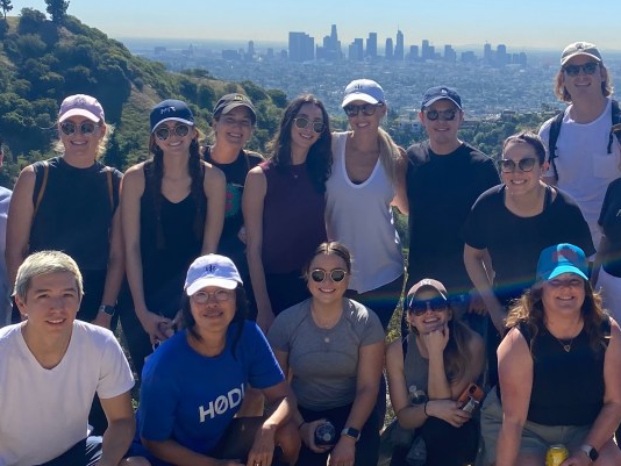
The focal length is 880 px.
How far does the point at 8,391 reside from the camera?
183 inches

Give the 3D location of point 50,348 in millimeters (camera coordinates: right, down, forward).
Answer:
(-1232, 546, 4660)

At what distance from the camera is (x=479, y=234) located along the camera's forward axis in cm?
526

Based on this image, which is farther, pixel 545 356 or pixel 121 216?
pixel 121 216

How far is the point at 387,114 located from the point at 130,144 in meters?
47.2

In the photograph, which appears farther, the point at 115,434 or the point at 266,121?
the point at 266,121

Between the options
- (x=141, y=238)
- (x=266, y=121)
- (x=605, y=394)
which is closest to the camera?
(x=605, y=394)

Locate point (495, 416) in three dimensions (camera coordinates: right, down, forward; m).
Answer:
(1.08, 1.06, 5.05)

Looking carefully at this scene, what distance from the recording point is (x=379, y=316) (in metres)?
5.90

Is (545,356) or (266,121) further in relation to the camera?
(266,121)

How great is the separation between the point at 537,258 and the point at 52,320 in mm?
2617

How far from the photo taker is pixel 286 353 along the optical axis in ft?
17.7

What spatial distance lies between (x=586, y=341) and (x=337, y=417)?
62.3 inches

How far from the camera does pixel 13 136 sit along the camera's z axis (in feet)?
189

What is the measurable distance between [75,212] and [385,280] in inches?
78.4

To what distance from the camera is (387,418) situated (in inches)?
289

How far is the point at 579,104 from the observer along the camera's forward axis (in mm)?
5601

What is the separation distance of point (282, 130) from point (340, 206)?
0.63m

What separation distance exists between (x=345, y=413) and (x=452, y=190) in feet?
5.09

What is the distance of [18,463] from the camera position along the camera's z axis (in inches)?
192

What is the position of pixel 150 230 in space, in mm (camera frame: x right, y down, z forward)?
(-961, -29, 5758)

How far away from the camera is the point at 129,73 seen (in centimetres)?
6958

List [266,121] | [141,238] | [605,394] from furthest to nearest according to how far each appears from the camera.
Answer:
[266,121]
[141,238]
[605,394]
